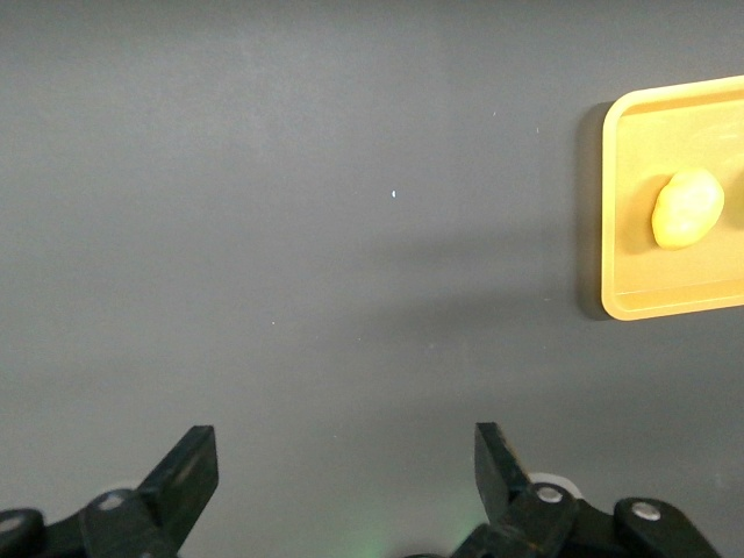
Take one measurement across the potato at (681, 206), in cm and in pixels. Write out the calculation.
Real size: about 6.9 cm
Edges: (661, 191), (711, 229)
Size in the image = sqrt((711 - 661)^2 + (229 - 191)^2) = 63 px
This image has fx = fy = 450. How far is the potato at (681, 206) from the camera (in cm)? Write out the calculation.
Distance from the camera = focal length * real size / size in the image = 450 * 6.9 / 63 = 49.3 cm
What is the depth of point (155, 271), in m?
0.547
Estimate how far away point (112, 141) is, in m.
0.503
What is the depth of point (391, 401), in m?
0.605
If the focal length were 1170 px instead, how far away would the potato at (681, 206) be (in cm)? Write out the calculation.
Distance from the camera = focal length * real size / size in the image = 1170 * 6.9 / 63 = 128.1 cm
